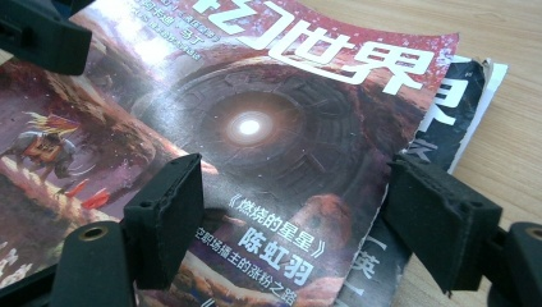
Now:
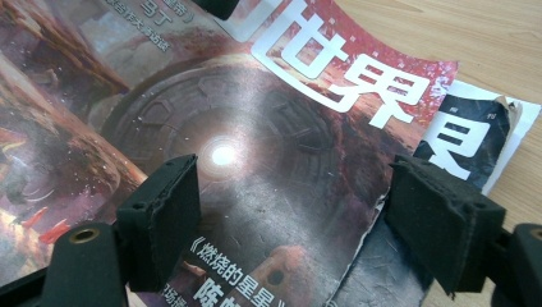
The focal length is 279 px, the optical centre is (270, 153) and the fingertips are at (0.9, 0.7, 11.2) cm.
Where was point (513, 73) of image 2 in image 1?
[481, 47]
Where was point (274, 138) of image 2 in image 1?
[295, 109]
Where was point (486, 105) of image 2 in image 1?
[463, 66]
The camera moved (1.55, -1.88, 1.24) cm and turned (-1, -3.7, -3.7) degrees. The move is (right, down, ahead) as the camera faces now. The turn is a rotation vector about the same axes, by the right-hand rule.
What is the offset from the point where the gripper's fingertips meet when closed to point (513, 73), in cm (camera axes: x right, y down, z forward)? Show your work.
Same point in image 1: (481, 47)
Lens distortion: small
Without the rotation = (481, 47) rotated by (1, 3.7, 3.7) degrees = (520, 51)
Shift in y = 51 - 73 = -22 px
Pixels from centre = 51 - 153 = -102 px
Depth = (focal length × move down - pixels from centre × move ahead) / shift = (279 × (-1.88) - (-102) × 1.24) / (-22) = (-524.52 - (-126.48)) / (-22) = -398.04 / (-22) = 18.1 cm
Right of the camera = (x - centre x) × depth / focal length = (513 - 270) × 18.1 / 279 = 15.8 cm
Down from the camera = (y - centre y) × depth / focal length = (73 - 153) × 18.1 / 279 = -5.2 cm
From the fingertips = (right, down, depth) - fingertips = (15.8, -5.2, 18.1) - (0.9, 0.7, 11.2) = (14.9, -5.9, 6.9) cm
Is that point where the fingertips would close? no
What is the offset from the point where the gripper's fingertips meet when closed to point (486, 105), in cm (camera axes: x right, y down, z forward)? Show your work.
Same point in image 1: (463, 66)
Lens distortion: small
Without the rotation = (463, 66) rotated by (1, 3.7, 3.7) degrees = (498, 70)
Shift in y = 70 - 105 = -35 px
Pixels from centre = 70 - 153 = -83 px
Depth = (focal length × move down - pixels from centre × move ahead) / shift = (279 × (-1.88) - (-83) × 1.24) / (-35) = (-524.52 - (-102.92)) / (-35) = -421.6 / (-35) = 12.0 cm
Right of the camera = (x - centre x) × depth / focal length = (486 - 270) × 12.0 / 279 = 9.3 cm
Down from the camera = (y - centre y) × depth / focal length = (105 - 153) × 12.0 / 279 = -2.1 cm
From the fingertips = (right, down, depth) - fingertips = (9.3, -2.1, 12.0) - (0.9, 0.7, 11.2) = (8.4, -2.8, 0.8) cm
Is that point where the fingertips would close? no
